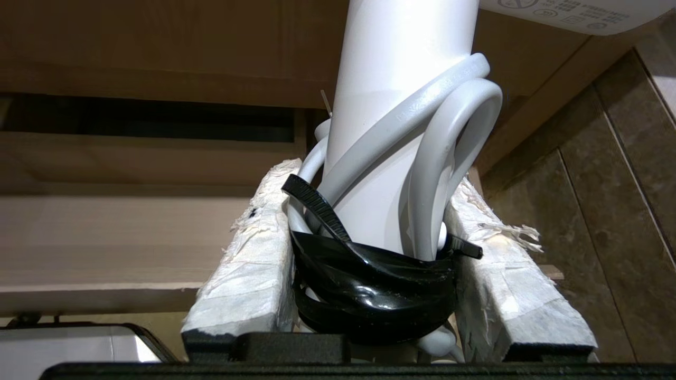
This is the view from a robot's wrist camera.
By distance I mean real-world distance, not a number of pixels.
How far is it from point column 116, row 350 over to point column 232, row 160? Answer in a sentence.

It's about 32.9 centimetres.

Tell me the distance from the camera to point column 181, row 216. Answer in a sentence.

The depth is 55.0 centimetres.

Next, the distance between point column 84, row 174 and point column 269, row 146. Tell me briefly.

Roughly 29.1 centimetres in a straight line.

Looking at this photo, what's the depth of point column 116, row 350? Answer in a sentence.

It's roughly 49.8 centimetres from the lens.

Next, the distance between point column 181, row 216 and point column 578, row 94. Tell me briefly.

Straight line: 62.4 centimetres.

